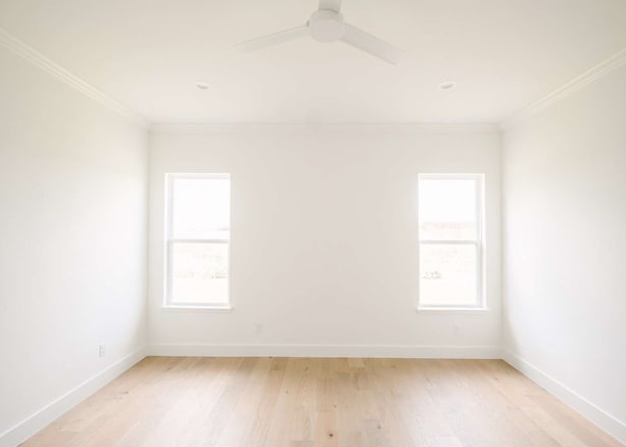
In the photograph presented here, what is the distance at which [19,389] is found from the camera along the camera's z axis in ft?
8.00

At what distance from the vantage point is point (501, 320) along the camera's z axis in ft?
13.4

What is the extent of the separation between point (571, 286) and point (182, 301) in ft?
13.5

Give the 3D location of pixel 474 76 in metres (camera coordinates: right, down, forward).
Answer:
(1.33, -1.21, 2.87)

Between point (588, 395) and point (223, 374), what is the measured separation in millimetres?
3271

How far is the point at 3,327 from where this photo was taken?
2.33 meters

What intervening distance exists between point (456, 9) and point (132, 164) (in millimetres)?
3477

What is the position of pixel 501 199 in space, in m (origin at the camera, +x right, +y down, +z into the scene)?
(2.26, -0.28, 4.14)

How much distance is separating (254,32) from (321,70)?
2.17ft

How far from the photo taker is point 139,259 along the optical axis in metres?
4.06

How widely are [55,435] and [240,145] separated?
3167 millimetres

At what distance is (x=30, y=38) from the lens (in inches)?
93.4

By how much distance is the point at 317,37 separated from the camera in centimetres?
189

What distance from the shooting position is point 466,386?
3.34 meters

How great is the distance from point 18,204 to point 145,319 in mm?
2141

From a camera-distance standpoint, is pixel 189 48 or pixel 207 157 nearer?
pixel 189 48

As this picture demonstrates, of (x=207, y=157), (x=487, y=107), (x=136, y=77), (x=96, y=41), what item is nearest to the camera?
(x=96, y=41)

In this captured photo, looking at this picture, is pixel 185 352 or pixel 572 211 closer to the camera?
pixel 572 211

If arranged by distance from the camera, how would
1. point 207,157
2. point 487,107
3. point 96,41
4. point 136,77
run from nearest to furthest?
point 96,41 < point 136,77 < point 487,107 < point 207,157

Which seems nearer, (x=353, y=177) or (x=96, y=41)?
(x=96, y=41)

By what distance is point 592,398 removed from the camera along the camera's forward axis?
2727mm

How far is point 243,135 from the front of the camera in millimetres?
4252

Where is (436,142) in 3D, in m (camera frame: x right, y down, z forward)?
(1.49, -0.97, 4.18)
